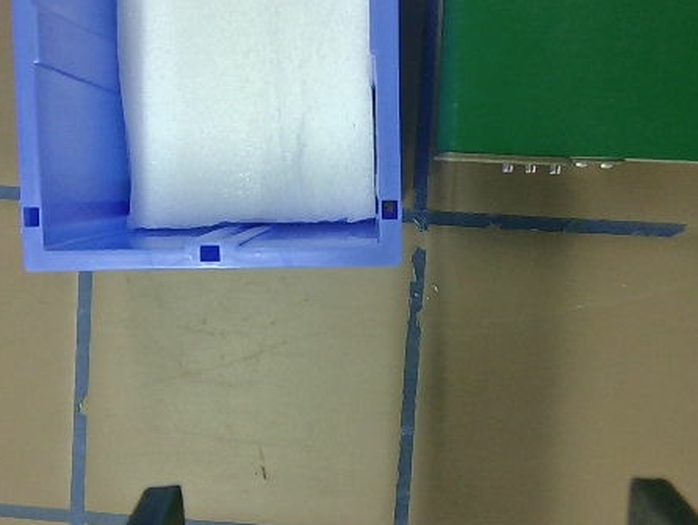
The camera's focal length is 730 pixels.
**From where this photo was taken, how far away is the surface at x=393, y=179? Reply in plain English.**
The estimated depth of the surface at x=393, y=179 from the camera is 15 inches.

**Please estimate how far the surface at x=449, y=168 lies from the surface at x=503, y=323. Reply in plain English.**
The segment joining the surface at x=449, y=168 and the surface at x=503, y=323 has a length of 5 inches.

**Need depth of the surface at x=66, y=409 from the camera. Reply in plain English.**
The picture puts the surface at x=66, y=409 at a depth of 21 inches.

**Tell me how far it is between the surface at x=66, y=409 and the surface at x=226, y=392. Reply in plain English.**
The surface at x=66, y=409 and the surface at x=226, y=392 are 5 inches apart.

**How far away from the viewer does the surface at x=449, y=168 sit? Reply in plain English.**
From the lens, the surface at x=449, y=168 is about 20 inches away.

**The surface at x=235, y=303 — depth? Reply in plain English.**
Along the camera's viewing axis, the surface at x=235, y=303 is 21 inches out.

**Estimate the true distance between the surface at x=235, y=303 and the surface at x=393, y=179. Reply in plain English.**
The surface at x=235, y=303 and the surface at x=393, y=179 sit about 8 inches from each other.

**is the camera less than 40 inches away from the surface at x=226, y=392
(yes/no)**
Yes.

